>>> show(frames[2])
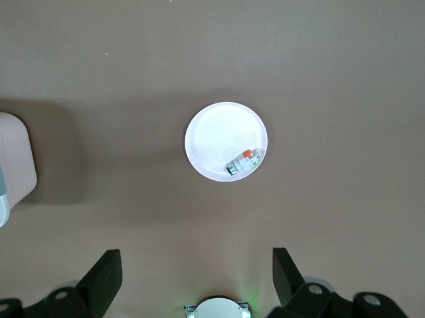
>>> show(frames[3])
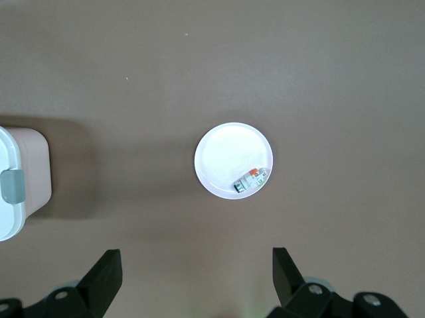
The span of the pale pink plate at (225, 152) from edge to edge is 18.8 centimetres.
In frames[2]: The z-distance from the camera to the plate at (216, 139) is 58.5 centimetres.
